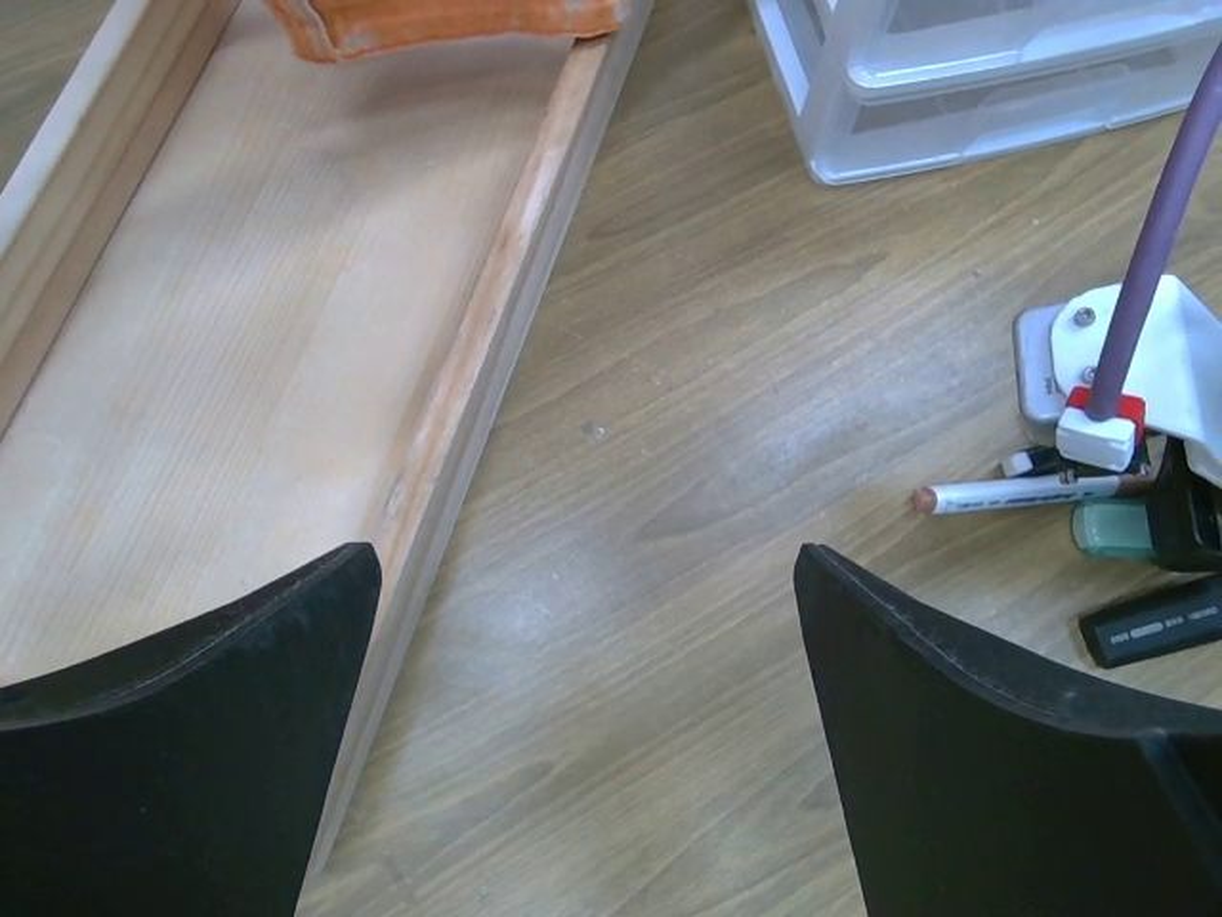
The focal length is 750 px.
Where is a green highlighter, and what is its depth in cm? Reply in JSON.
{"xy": [1110, 526], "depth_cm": 33.3}
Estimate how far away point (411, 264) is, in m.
0.378
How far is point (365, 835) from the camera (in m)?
0.318
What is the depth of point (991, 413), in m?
0.361
